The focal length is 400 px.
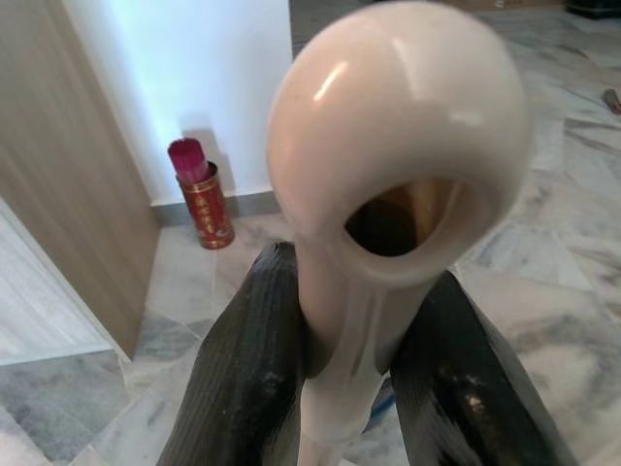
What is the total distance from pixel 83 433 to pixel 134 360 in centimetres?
15.2

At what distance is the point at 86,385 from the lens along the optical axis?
788 mm

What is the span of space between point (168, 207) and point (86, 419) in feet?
1.774

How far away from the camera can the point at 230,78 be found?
88.1 centimetres

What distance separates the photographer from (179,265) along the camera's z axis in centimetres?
99.6

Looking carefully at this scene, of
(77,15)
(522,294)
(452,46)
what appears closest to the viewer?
(452,46)

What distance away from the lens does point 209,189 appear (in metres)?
0.917

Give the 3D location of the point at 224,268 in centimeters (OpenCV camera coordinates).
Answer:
(-23.1, 8.9, 98.7)

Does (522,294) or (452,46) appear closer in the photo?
(452,46)

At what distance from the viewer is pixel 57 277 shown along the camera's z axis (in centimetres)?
62.6

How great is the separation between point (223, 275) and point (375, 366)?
932 millimetres

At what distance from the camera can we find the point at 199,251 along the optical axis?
3.384 feet

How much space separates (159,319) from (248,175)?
0.433 meters

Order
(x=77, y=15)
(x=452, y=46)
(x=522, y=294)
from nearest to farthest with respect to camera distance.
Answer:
(x=452, y=46) < (x=77, y=15) < (x=522, y=294)

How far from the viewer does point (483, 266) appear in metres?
0.982

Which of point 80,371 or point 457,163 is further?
point 80,371

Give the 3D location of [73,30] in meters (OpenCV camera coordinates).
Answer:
(-0.492, -0.412, 0.778)

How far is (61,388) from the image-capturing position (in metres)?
0.786

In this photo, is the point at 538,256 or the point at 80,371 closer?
the point at 80,371

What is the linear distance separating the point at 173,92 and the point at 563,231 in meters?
1.075

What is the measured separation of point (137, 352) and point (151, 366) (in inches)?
1.97

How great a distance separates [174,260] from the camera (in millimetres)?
1011

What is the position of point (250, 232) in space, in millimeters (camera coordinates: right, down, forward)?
(-179, -2, 1078)
